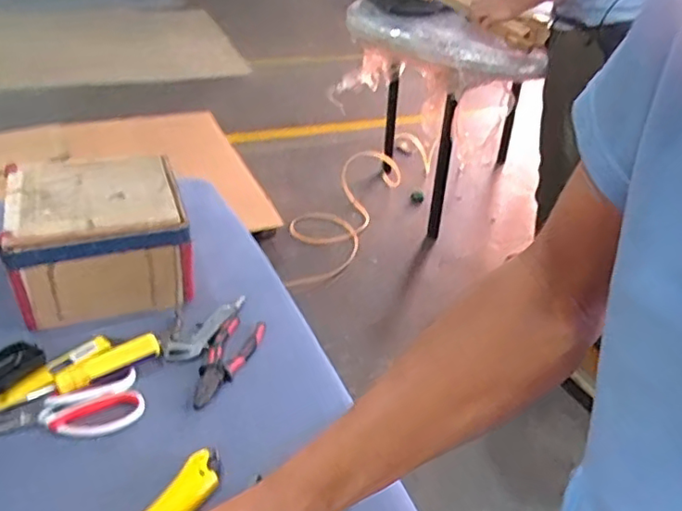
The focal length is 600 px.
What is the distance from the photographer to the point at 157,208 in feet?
2.563

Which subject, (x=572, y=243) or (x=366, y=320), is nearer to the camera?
(x=572, y=243)

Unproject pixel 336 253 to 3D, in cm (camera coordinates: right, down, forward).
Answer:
(-1.5, -0.9, 228.6)

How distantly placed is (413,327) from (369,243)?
0.435 m

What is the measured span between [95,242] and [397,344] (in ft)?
4.587

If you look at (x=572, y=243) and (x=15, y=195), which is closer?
(x=572, y=243)

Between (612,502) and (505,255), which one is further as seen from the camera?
(505,255)

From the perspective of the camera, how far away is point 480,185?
2.771 meters

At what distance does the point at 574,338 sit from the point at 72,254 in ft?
1.913

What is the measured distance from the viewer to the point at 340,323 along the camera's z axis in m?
2.010

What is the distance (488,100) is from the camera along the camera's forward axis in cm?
199.0

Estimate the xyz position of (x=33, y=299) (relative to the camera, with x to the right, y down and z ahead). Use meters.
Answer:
(-0.373, 0.053, 0.730)

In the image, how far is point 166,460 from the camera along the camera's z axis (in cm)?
62.4

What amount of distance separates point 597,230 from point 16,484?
1.876 ft

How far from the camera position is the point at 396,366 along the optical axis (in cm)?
37.7

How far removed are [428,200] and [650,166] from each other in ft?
7.573

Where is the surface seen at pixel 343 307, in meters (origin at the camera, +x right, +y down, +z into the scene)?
(0.009, 0.182, 2.070)

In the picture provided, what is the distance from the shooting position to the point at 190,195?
3.359 feet

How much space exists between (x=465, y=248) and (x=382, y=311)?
522 mm

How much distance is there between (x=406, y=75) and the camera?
2618mm

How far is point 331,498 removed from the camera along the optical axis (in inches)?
13.41

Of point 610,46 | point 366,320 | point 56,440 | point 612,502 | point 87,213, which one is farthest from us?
point 366,320

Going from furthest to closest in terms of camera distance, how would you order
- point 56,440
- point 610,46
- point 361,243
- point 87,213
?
point 361,243 > point 610,46 > point 87,213 > point 56,440
